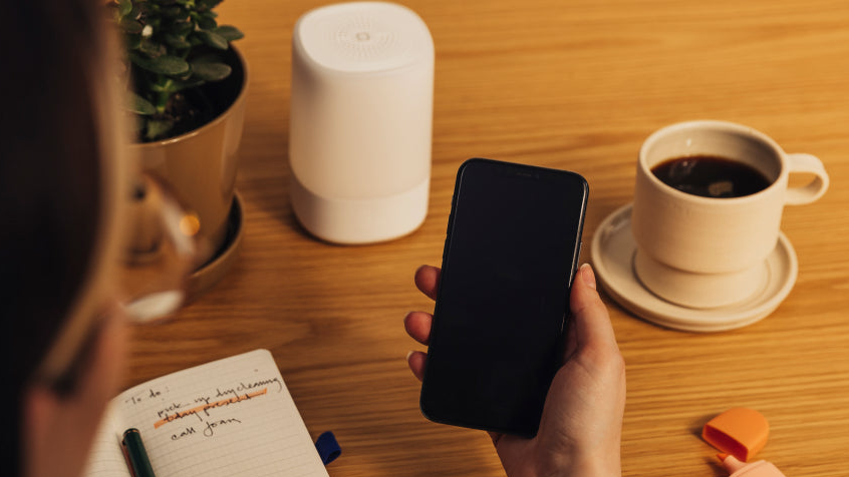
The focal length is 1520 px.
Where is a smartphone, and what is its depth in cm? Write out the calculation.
Location: (503, 295)
Edges: (478, 428), (526, 166)
Apparent span = sqrt((526 - 478)^2 + (428 - 166)^2) = 266 px
Actual span: about 15.7 cm
Distance = focal length * actual span / apparent span = 1520 * 15.7 / 266 = 89.7 cm
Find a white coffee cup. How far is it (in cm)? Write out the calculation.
Location: (714, 225)
Edges: (655, 294), (769, 137)
Apparent span = sqrt((769 - 655)^2 + (294 - 137)^2) = 194 px
Actual span: about 12.1 cm
Distance = focal length * actual span / apparent span = 1520 * 12.1 / 194 = 94.8 cm
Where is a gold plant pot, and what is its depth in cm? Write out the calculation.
Location: (208, 170)
Edges: (200, 294), (230, 47)
Apparent span = sqrt((230 - 200)^2 + (294 - 47)^2) = 249 px
Actual span: about 15.8 cm
Distance = focal length * actual span / apparent span = 1520 * 15.8 / 249 = 96.4 cm
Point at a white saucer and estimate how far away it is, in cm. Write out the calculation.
Location: (676, 315)
Edges: (591, 265), (780, 302)
Apparent span = sqrt((780 - 591)^2 + (302 - 265)^2) = 193 px
Actual span: about 12.5 cm
Distance = focal length * actual span / apparent span = 1520 * 12.5 / 193 = 98.4 cm
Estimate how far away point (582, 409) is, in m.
0.859
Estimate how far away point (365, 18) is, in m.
0.996
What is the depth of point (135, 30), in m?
0.905
